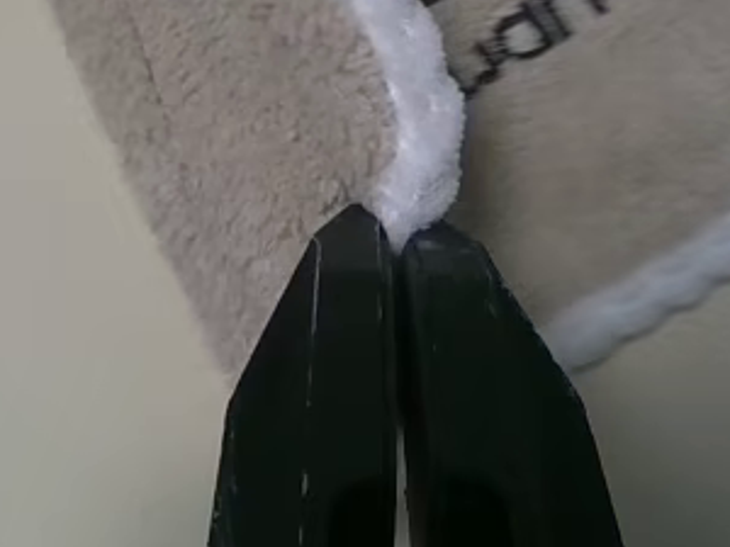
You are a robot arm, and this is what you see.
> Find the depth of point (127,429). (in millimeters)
151 mm, roughly.
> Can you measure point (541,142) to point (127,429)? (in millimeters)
Estimated: 80 mm.
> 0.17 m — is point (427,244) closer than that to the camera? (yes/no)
yes
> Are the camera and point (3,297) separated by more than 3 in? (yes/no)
yes
